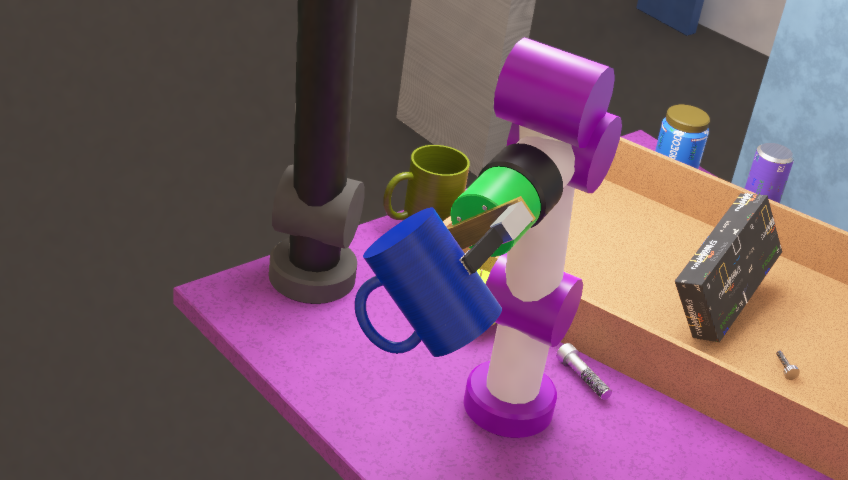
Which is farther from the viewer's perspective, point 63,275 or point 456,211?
point 63,275

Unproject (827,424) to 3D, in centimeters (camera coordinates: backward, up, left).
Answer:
(-145.2, -20.5, -44.9)

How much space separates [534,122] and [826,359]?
0.67 meters

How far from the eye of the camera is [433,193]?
1720mm

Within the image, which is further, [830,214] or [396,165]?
[396,165]

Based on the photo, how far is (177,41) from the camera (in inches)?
166.43

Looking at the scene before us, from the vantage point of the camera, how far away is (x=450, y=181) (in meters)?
1.71

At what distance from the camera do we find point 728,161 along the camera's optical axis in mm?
4025

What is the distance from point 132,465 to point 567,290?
1535 mm

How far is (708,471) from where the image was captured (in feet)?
4.80

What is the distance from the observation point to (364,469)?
1.40 metres

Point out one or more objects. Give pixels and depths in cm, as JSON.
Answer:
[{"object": "bolt", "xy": [582, 370], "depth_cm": 155.4}, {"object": "box", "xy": [729, 267], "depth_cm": 163.5}]

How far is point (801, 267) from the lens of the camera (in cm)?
182.8

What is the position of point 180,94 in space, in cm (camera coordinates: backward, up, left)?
(-394.2, 43.9, 73.5)

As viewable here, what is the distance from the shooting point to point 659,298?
67.81 inches

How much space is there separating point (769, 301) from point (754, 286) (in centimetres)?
7.3

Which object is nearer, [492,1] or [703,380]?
[703,380]

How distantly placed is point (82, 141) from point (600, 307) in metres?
2.42
